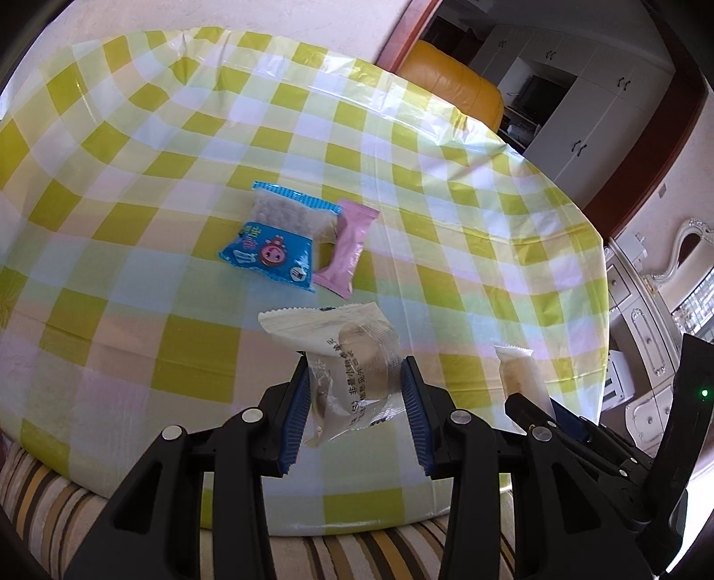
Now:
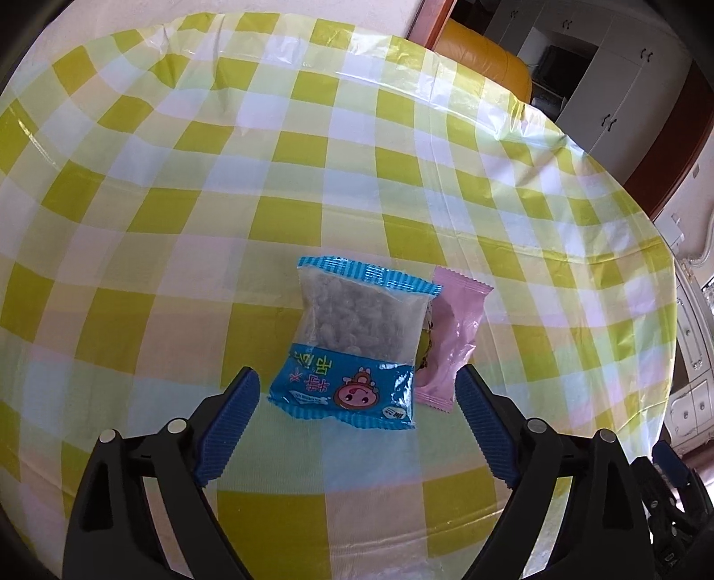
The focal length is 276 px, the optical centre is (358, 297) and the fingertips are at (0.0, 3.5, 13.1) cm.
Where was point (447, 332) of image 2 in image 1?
[342, 235]
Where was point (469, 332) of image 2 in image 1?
[358, 235]
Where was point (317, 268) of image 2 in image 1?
[264, 189]
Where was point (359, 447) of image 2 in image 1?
[274, 301]
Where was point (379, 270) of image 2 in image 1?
[301, 195]
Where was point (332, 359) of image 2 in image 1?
[261, 229]
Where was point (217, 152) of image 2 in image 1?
[212, 135]
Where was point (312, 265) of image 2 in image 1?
[261, 187]
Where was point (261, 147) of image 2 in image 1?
[243, 136]
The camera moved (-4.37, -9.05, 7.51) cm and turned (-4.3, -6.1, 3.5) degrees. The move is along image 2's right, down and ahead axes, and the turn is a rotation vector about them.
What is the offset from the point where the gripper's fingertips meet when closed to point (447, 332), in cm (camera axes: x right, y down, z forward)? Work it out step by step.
Same point in image 1: (342, 235)
Lens distortion: small
Without the rotation = (342, 235) rotated by (4.3, 6.1, -3.5) degrees = (367, 213)
Parallax in y = 213 - 332 = -119 px
Pixels from centre = 213 - 297 = -84 px
Depth = (focal length * move down - pixels from centre * move ahead) / parallax = (276 * (-9.05) - (-84) * 7.51) / (-119) = (-2497.8 - (-630.84)) / (-119) = -1866.96 / (-119) = 15.7 cm
Right of the camera ≈ 5.3 cm
Down from the camera ≈ 2.1 cm
Offset = (right, down, depth) - fingertips = (5.3, 2.1, 15.7) - (0.0, 3.5, 13.1) = (5.3, -1.4, 2.6) cm
Between the fingers? no
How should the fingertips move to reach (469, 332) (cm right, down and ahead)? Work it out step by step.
Same point in image 1: (358, 235)
Lens distortion: small
Without the rotation = (358, 235) rotated by (4.3, 6.1, -3.5) degrees = (383, 212)
Parallax in y = 212 - 332 = -120 px
Pixels from centre = 212 - 297 = -85 px
Depth = (focal length * move down - pixels from centre * move ahead) / parallax = (276 * (-9.05) - (-85) * 7.51) / (-120) = (-2497.8 - (-638.35)) / (-120) = -1859.45 / (-120) = 15.5 cm
Right of the camera ≈ 6.7 cm
Down from the camera ≈ 2.1 cm
Offset = (right, down, depth) - fingertips = (6.7, 2.1, 15.5) - (0.0, 3.5, 13.1) = (6.7, -1.4, 2.4) cm
Between the fingers? no
